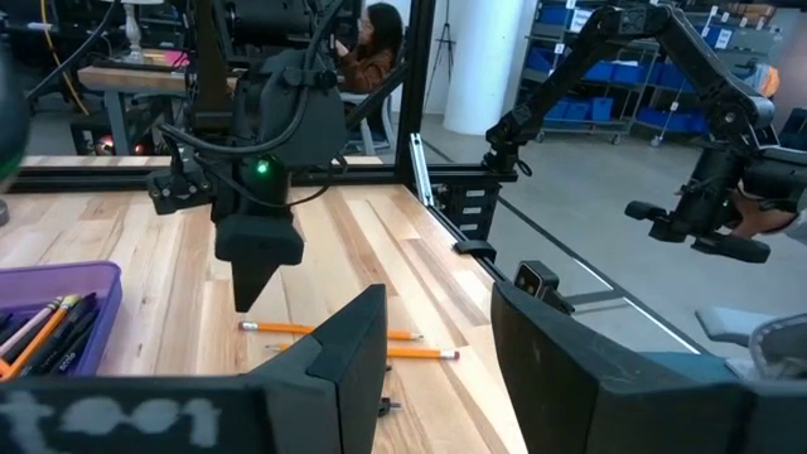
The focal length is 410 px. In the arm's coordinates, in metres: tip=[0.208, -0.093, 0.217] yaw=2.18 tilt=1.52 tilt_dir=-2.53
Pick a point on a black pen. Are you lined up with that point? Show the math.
Black pen: at (57, 338)
Spot straight below the gripper: below the image
Gap right in the image ≈ -0.293 m
Gap up in the image ≈ 0.192 m
Image right, in the arm's axes = (cos(yaw), sin(yaw)) = (cos(2.18), sin(2.18)) = (-0.572, 0.820)
Image up, in the arm's axes = (-sin(yaw), cos(yaw)) = (-0.820, -0.572)
Move = gap right · image right + gap up · image up = -0.293 · (-0.572, 0.820) + 0.192 · (-0.820, -0.572) = (0.010, -0.350) m
New position = tip + move = (0.208, -0.093) + (0.010, -0.350) = (0.218, -0.443) m
Length of the move = √(0.010² + (-0.350)²) = 0.350 m
Lined up (within 0.02 m)? 0.350 ≥ 0.02, so no
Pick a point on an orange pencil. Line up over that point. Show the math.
Orange pencil: at (261, 327)
Spot straight below the gripper: below the image
Gap right in the image ≈ -0.135 m
Gap up in the image ≈ 0.254 m
Image right, in the arm's axes = (cos(yaw), sin(yaw)) = (cos(2.18), sin(2.18)) = (-0.572, 0.820)
Image up, in the arm's axes = (-sin(yaw), cos(yaw)) = (-0.820, -0.572)
Move = gap right · image right + gap up · image up = -0.135 · (-0.572, 0.820) + 0.254 · (-0.820, -0.572) = (-0.131, -0.256) m
New position = tip + move = (0.208, -0.093) + (-0.131, -0.256) = (0.077, -0.349) m
Length of the move = √((-0.131)² + (-0.256)²) = 0.288 m
Lined up already (within 0.02 m)? 0.288 ≥ 0.02, so no
